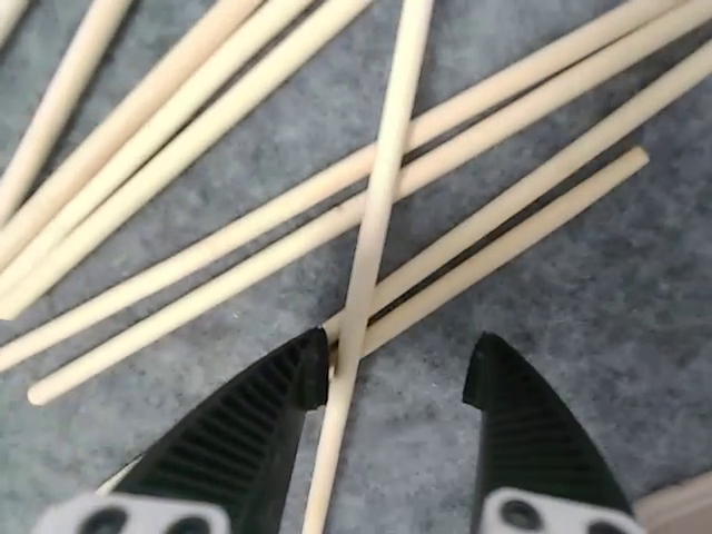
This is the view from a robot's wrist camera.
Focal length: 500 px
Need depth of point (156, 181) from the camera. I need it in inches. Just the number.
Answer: 4.5
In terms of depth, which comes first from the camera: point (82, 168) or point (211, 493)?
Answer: point (211, 493)
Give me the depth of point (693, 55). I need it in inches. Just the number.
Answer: 4.2
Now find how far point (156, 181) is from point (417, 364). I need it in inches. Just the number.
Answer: 3.0
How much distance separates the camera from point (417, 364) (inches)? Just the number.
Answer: 5.0
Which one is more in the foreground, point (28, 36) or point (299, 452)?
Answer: point (28, 36)
